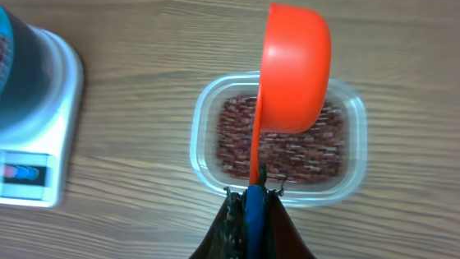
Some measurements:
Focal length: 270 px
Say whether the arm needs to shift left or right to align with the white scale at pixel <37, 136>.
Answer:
Left
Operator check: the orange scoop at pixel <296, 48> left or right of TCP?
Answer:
Right
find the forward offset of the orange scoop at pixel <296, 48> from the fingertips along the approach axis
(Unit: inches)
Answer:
2.1 in
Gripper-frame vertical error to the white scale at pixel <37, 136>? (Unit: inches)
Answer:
3.6 in down
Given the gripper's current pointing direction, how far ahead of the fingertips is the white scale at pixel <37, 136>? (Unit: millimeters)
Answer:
205 mm
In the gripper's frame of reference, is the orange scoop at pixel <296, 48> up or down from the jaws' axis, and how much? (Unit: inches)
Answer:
1.8 in up
